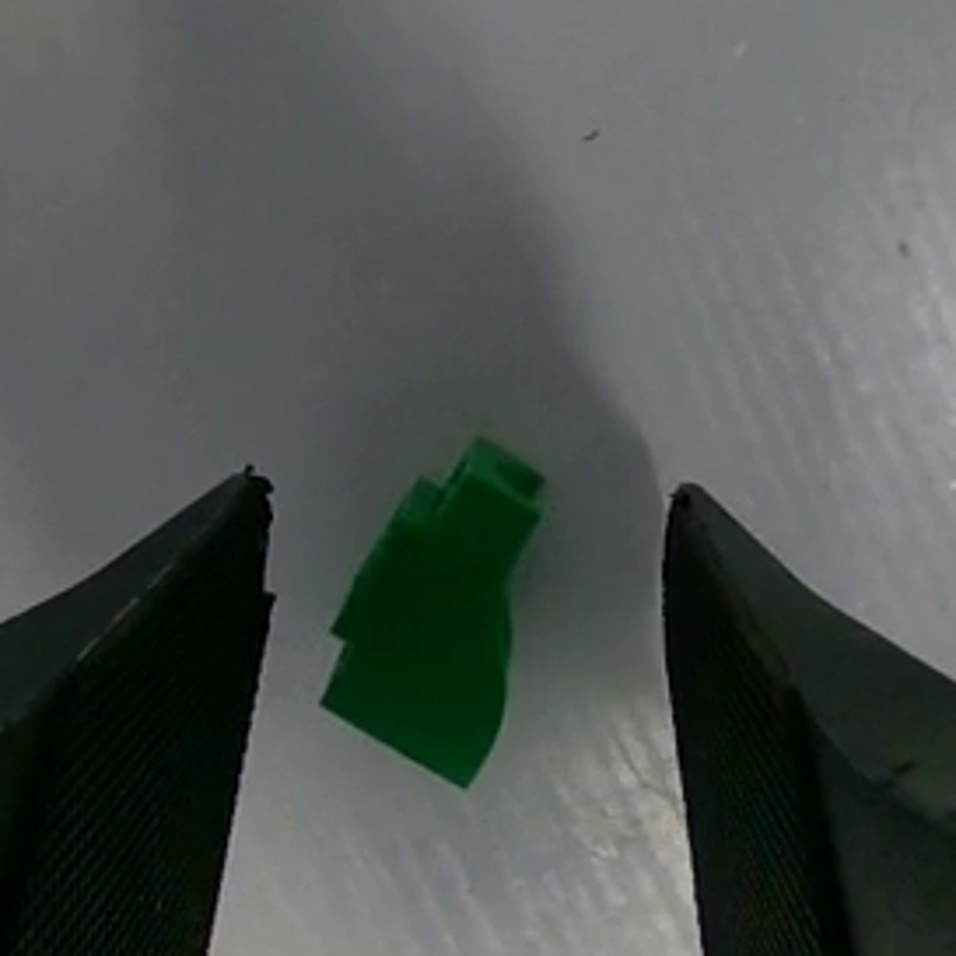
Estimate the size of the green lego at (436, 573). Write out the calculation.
Actual size: about 3.2 cm
Endpoints: (403, 754), (456, 468)
Size in pixels = sqrt((456 - 403)^2 + (754 - 468)^2) = 291 px
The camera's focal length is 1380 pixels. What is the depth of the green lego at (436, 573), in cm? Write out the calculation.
Depth = focal length * actual size / size in pixels = 1380 * 3.2 / 291 = 15.2 cm
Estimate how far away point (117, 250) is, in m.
0.157
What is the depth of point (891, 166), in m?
0.151
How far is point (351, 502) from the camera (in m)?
0.161
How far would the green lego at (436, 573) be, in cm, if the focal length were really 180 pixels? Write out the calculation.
Depth = focal length * actual size / size in pixels = 180 * 3.2 / 291 = 2.0 cm
